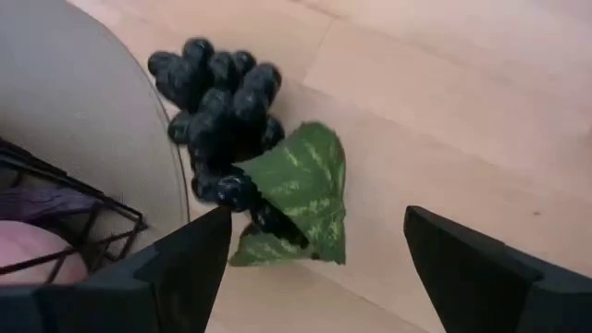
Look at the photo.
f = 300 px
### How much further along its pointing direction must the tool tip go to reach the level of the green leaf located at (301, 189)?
Roughly 0.7 centimetres.

